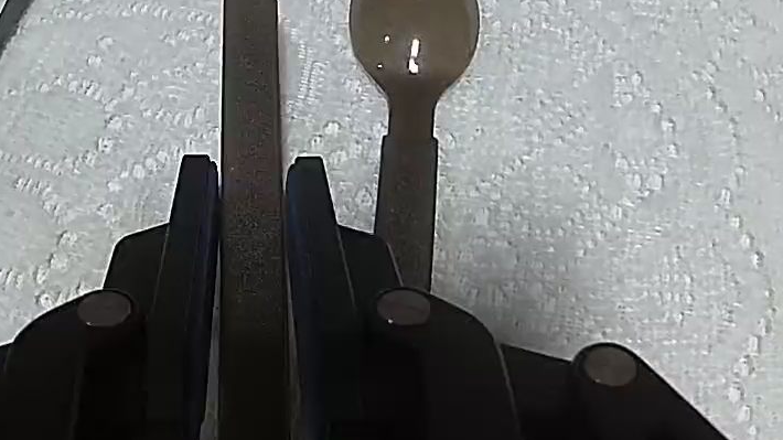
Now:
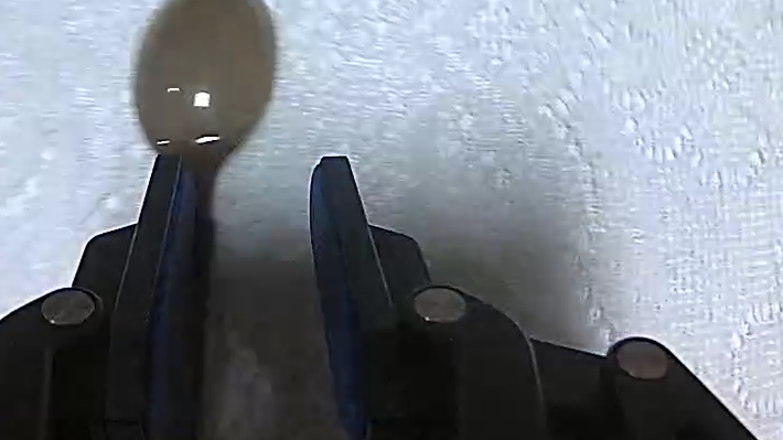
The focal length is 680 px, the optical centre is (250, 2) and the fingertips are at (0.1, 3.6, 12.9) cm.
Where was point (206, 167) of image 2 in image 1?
[425, 99]
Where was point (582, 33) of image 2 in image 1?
[718, 20]
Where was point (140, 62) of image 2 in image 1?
[354, 11]
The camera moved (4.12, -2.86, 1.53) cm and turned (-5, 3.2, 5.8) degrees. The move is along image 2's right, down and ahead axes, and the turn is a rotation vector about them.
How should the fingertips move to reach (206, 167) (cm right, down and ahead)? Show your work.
In image 1: (425, 99)
Lens distortion: small
With the camera's turn undone = (425, 99) rotated by (5, -3.2, -5.8) degrees = (390, 22)
Disparity in x = 390 - 206 = 184 px
Pixels from centre = 390 - 250 = 140 px
Depth = (focal length * move right - pixels from centre * move ahead) / disparity = (680 * 4.12 - 140 * 1.53) / 184 = (2801.6 - 214.2) / 184 = 2587.4 / 184 = 14.1 cm
Right of the camera = (x - centre x) * depth / focal length = (206 - 250) * 14.1 / 680 = -0.9 cm
Down from the camera = (y - centre y) * depth / focal length = (167 - 2) * 14.1 / 680 = 3.4 cm
Offset = (right, down, depth) - fingertips = (-0.9, 3.4, 14.1) - (0.1, 3.6, 12.9) = (-1.0, -0.2, 1.2) cm
Between the fingers? maybe
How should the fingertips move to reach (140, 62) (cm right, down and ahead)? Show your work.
In image 1: (354, 11)
Lens distortion: small
With the camera's turn undone = (354, 11) rotated by (5, -3.2, -5.8) degrees = (313, -57)
Disparity in x = 313 - 140 = 173 px
Pixels from centre = 313 - 250 = 63 px
Depth = (focal length * move right - pixels from centre * move ahead) / disparity = (680 * 4.12 - 63 * 1.53) / 173 = (2801.6 - 96.39) / 173 = 2705.21 / 173 = 15.6 cm
Right of the camera = (x - centre x) * depth / focal length = (140 - 250) * 15.6 / 680 = -2.5 cm
Down from the camera = (y - centre y) * depth / focal length = (62 - 2) * 15.6 / 680 = 1.4 cm
Offset = (right, down, depth) - fingertips = (-2.5, 1.4, 15.6) - (0.1, 3.6, 12.9) = (-2.6, -2.2, 2.7) cm
Between the fingers? no
